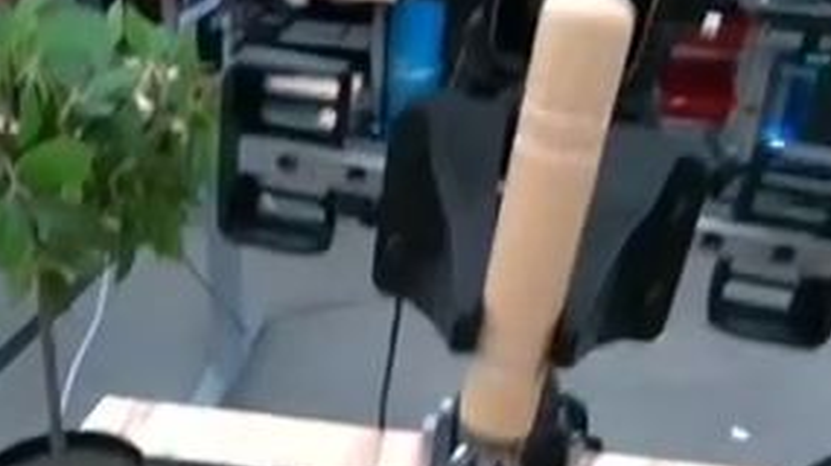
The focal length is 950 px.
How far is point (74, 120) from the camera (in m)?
0.51
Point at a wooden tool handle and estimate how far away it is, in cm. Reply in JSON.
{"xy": [581, 33], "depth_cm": 16.3}
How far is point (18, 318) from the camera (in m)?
2.91
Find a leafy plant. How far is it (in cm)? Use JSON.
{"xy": [33, 103], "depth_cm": 50.9}
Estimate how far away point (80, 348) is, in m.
2.73
